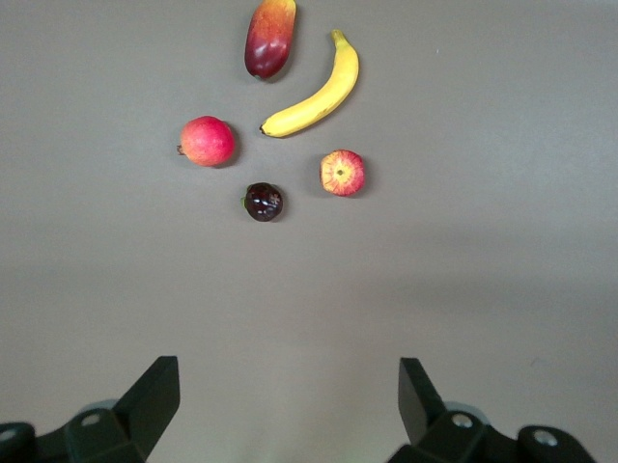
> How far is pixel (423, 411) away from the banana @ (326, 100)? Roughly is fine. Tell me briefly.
506 millimeters
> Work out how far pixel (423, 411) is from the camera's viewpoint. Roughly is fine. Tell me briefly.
Estimated at 117 millimeters.
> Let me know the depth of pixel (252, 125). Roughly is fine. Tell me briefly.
About 606 millimeters.
